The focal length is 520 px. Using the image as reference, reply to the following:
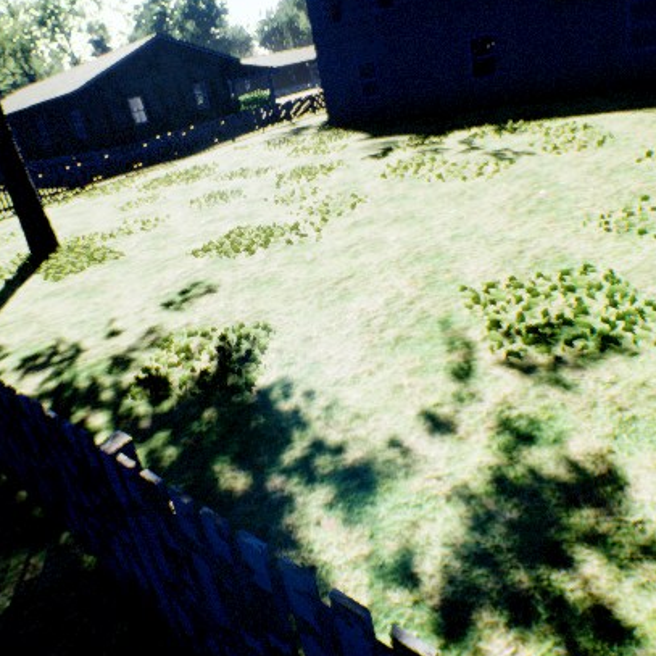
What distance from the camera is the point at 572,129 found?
41.3ft

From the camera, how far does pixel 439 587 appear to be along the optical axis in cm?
304

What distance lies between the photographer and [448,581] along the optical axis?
3063mm

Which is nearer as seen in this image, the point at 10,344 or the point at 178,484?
the point at 178,484

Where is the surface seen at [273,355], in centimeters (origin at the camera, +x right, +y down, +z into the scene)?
(-61, 26, 551)

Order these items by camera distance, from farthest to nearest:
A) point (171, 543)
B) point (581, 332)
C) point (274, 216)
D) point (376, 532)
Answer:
point (274, 216) > point (581, 332) > point (376, 532) > point (171, 543)

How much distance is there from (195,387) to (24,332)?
391 cm

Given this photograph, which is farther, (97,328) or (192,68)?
(192,68)

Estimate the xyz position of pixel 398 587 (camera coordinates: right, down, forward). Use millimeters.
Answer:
(355, 1375, 3067)

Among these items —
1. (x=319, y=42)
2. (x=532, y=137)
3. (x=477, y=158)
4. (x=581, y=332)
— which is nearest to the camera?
(x=581, y=332)

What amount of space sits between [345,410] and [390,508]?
1.09m

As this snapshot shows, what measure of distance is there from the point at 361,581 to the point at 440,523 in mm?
602

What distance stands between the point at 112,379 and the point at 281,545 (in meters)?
3.16

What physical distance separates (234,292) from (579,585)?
5.36m

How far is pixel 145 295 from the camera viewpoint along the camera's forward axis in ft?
25.7

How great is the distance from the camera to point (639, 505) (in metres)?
3.31

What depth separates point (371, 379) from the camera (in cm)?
483

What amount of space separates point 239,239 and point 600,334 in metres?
6.47

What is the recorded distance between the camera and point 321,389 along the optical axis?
4.82 meters

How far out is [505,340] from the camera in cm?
502

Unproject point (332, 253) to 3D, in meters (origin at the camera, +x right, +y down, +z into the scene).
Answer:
(0.04, -1.18, 7.96)

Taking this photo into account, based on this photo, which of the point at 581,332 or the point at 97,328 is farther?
the point at 97,328

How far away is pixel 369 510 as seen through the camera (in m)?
3.55
